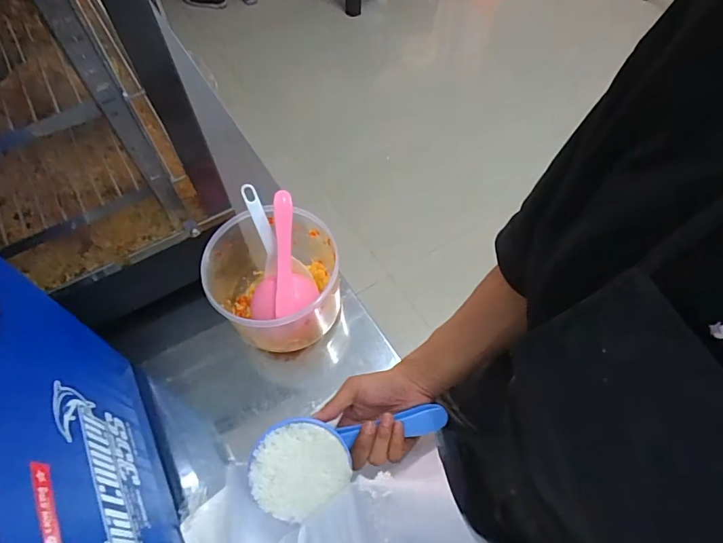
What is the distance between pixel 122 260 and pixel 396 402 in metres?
0.371

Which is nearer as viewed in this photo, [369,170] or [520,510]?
[520,510]

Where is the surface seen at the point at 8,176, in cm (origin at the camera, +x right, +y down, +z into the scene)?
(-46.9, -12.6, 58.7)

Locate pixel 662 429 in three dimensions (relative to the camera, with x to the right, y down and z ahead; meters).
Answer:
(0.152, 0.080, 0.223)

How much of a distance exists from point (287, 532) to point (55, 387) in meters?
0.248

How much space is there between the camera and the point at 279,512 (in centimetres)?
42.2

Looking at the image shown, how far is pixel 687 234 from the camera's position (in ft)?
0.706

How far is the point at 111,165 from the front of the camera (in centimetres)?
59.6

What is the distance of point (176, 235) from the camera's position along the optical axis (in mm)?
550

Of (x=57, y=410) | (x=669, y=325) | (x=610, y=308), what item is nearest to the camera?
(x=669, y=325)

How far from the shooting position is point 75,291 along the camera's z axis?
54.3cm

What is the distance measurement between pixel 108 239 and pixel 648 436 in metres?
0.575

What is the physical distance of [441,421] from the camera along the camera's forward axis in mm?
464

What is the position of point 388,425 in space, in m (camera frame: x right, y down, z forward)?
(0.028, 0.160, 0.458)

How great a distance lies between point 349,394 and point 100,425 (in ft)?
0.768

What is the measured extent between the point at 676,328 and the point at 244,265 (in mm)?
542

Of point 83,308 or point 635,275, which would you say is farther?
point 83,308

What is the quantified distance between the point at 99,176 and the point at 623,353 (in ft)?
2.074

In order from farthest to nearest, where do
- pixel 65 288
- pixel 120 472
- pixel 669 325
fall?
pixel 65 288, pixel 120 472, pixel 669 325

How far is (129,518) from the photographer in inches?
14.42

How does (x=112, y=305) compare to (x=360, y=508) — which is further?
(x=112, y=305)

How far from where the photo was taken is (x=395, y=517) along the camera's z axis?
1.215 ft

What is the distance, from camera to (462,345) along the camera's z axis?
461 mm
